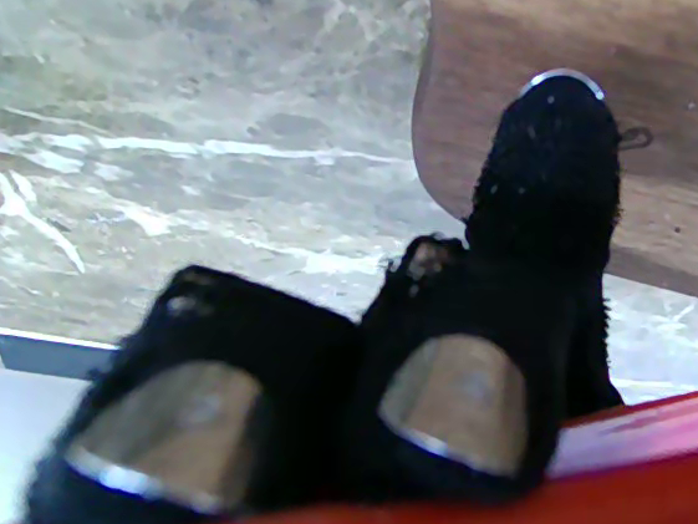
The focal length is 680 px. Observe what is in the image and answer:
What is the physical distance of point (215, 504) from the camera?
2.31 inches

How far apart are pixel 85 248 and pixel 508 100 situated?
179mm

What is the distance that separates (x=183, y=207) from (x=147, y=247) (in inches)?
1.52

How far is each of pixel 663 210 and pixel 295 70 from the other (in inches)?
3.49

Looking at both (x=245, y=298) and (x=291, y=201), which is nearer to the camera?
(x=245, y=298)

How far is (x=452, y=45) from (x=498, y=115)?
0.063ft

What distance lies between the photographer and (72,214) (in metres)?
0.231

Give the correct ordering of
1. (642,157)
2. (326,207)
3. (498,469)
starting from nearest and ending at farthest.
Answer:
(498,469), (642,157), (326,207)

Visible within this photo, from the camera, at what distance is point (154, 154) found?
188mm

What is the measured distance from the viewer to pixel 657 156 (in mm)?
130

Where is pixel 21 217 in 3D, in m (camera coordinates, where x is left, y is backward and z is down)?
(0.101, -0.240, -0.015)

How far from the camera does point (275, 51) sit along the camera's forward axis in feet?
0.464

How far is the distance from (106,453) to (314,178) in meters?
0.131

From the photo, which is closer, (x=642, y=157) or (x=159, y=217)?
(x=642, y=157)

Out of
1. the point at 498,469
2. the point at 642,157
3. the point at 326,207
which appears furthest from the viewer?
the point at 326,207

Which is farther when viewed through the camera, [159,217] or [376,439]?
[159,217]

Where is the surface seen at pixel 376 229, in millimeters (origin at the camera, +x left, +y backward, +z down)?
(-9, -206, -10)

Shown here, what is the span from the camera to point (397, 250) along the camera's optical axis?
217 millimetres

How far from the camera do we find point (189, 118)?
0.171 metres

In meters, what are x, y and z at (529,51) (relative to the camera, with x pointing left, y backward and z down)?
(-0.030, -0.109, -0.035)

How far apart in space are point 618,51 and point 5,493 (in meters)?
0.436

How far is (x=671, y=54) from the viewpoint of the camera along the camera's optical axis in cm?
10.3

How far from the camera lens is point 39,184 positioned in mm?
215
